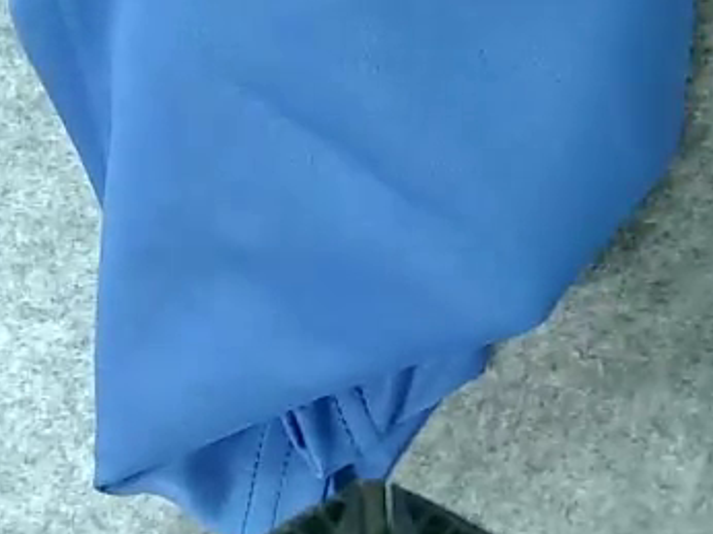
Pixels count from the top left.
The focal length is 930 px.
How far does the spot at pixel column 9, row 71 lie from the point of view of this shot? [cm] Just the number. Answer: 25.9
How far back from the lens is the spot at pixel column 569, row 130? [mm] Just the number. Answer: 168
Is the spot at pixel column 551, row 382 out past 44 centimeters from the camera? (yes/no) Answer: no
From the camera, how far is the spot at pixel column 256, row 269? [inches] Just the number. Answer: 7.4
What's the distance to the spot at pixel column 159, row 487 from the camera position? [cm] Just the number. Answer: 22.3
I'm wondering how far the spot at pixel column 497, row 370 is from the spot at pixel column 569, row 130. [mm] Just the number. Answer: 74
